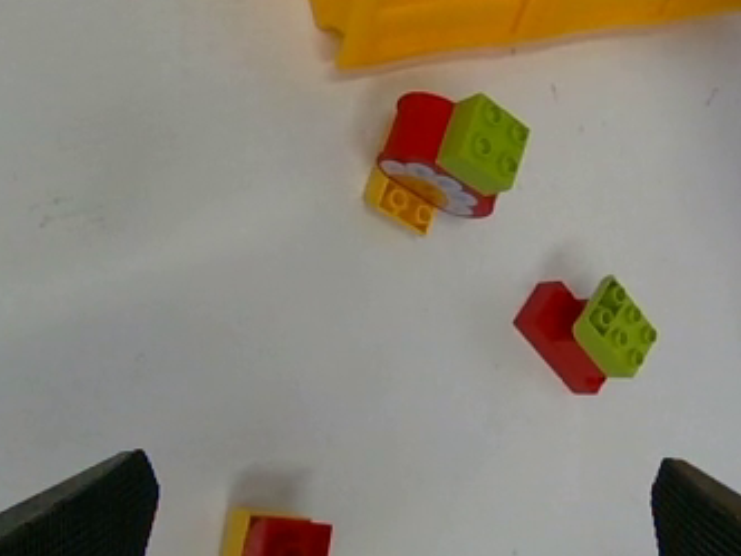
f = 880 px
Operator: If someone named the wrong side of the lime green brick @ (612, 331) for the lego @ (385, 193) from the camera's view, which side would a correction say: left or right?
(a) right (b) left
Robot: b
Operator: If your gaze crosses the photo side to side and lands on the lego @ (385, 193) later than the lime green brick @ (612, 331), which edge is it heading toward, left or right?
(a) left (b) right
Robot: a
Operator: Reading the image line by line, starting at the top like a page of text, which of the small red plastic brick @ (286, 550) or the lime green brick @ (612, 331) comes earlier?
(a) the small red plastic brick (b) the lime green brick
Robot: b
